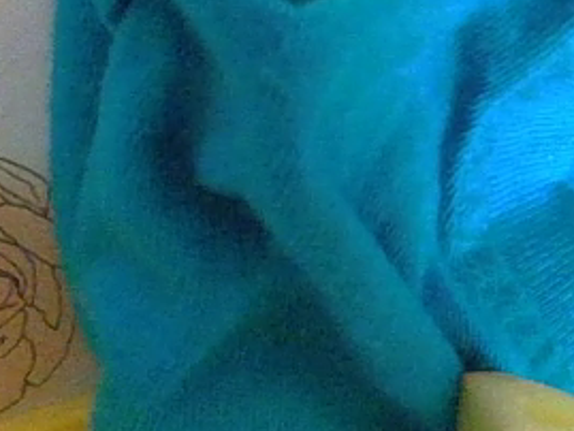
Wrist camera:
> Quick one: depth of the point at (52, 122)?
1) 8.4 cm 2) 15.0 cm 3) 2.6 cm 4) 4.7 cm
1)
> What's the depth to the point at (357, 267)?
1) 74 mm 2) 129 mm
1)
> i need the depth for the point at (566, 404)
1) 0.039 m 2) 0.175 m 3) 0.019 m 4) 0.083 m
4)
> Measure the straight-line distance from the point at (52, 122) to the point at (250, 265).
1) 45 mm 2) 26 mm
2)
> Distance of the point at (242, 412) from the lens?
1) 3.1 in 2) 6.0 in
1)
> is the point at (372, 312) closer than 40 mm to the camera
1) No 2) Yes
1)
